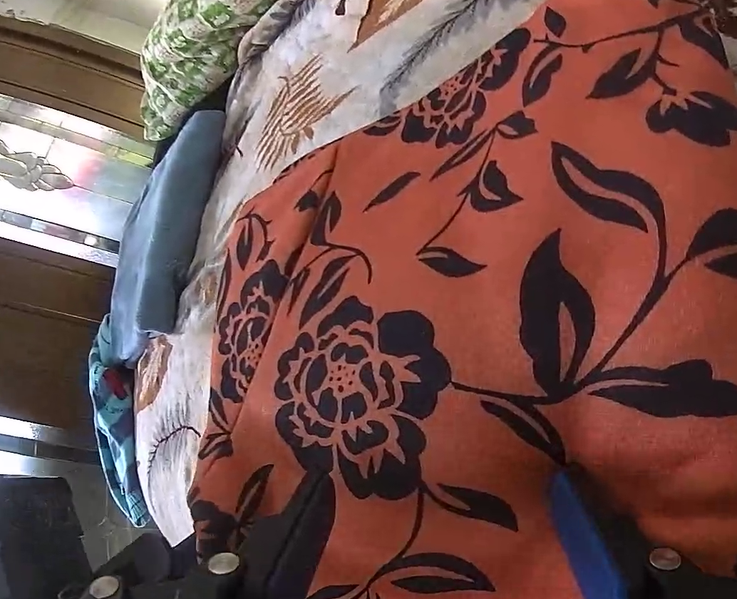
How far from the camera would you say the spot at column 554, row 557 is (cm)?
9.0 cm.

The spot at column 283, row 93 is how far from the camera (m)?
0.455 m.

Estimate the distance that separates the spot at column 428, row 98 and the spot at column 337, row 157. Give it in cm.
5.6 cm.

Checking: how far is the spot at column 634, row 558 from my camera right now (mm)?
62 mm.

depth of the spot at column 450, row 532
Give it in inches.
4.4 in.

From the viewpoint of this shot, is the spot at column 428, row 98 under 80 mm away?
No.

